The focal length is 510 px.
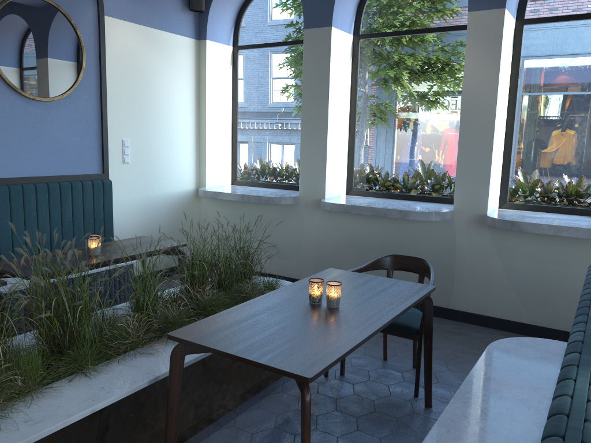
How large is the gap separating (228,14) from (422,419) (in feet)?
16.2

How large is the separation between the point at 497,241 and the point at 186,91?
144 inches

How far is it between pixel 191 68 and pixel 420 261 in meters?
3.65

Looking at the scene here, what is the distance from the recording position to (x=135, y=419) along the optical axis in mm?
2332

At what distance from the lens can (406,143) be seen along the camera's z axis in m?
5.22

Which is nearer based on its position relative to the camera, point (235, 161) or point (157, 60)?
point (157, 60)

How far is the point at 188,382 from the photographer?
2614 mm

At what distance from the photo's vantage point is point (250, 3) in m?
6.02

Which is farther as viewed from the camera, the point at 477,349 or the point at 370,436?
the point at 477,349

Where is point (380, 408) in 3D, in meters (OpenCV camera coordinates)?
(0.51, 1.12, 3.06)

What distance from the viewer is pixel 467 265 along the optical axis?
179 inches

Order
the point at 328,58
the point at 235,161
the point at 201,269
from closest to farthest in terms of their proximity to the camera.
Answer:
1. the point at 201,269
2. the point at 328,58
3. the point at 235,161

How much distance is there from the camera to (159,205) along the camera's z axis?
18.4 ft

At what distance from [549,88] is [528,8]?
2.40ft

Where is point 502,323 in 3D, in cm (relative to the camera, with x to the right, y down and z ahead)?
(179, 88, 441)

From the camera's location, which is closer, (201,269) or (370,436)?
(370,436)

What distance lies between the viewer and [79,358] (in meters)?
2.37

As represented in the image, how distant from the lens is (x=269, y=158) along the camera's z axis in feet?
20.1

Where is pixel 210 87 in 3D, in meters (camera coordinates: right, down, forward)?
(-0.99, -1.56, 5.95)

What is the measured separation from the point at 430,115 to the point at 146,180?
3001 mm

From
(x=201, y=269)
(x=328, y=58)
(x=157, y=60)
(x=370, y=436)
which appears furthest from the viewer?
(x=157, y=60)

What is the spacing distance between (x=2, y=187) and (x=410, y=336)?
3.34 m

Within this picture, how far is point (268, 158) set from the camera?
20.2ft
